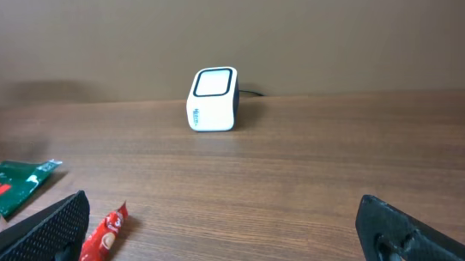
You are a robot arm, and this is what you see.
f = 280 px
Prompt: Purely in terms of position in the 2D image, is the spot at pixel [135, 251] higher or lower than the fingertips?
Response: Lower

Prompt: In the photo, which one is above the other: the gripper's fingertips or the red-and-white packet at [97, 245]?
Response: The gripper's fingertips

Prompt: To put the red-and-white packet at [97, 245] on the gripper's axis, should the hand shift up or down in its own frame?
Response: Down

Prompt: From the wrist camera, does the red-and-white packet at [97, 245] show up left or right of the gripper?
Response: Left

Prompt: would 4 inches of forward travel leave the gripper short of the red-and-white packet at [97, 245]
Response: Yes

